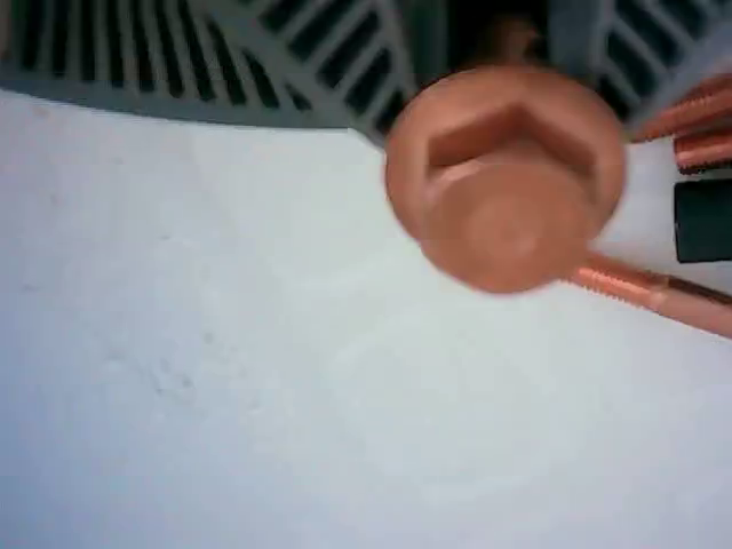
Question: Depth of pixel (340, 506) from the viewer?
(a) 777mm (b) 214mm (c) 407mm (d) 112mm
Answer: b

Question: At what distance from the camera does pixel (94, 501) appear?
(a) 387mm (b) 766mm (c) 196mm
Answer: c

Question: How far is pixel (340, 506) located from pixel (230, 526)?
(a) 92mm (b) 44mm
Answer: b

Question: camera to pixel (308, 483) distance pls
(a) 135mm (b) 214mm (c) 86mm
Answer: b

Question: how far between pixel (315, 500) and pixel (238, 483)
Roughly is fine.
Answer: 32mm

